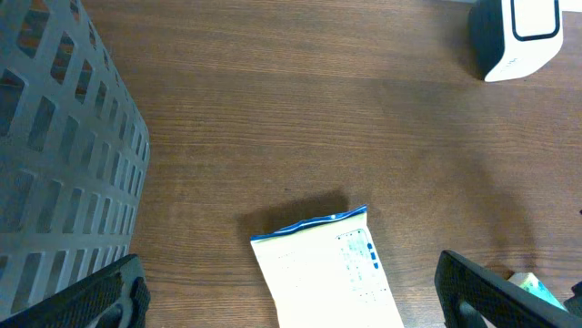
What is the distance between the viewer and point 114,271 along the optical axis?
8.0 cm

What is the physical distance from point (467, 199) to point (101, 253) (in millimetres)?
414

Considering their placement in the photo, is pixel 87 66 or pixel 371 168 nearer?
pixel 87 66

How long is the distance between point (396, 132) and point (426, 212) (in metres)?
0.11

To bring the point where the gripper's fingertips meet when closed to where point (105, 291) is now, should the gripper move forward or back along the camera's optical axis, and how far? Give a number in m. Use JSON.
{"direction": "back", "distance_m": 0.019}

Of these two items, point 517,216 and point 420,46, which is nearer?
point 517,216

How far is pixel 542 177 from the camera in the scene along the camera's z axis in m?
0.40

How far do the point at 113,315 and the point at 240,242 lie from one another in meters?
0.27

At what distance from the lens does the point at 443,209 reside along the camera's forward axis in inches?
14.84

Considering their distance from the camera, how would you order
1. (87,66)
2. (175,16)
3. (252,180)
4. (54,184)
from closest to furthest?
(54,184)
(87,66)
(252,180)
(175,16)

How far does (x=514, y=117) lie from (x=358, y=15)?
0.892ft

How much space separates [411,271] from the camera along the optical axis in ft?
1.16

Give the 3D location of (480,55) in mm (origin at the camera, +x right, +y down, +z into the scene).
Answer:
(277, -162, 431)

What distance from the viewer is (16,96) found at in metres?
0.13

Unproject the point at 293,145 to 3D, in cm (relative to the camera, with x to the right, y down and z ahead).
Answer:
(0.1, -2.5, 38.0)

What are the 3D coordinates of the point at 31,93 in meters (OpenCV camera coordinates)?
(-0.128, -0.035, 0.143)

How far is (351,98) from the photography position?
406 millimetres

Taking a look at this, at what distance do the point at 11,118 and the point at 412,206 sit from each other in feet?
1.24

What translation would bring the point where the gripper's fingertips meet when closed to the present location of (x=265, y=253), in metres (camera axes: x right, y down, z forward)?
(-0.029, 0.061, 0.222)

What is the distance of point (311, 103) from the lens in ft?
1.31

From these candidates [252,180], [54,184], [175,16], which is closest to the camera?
[54,184]

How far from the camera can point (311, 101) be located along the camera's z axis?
399mm

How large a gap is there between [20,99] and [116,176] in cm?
13.5

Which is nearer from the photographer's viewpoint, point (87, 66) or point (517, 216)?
point (87, 66)

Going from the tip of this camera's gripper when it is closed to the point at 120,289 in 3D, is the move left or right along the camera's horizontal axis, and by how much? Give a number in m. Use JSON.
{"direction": "left", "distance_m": 0.048}

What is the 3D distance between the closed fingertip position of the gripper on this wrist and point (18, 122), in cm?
14.3

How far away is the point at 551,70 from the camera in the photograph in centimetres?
45.1
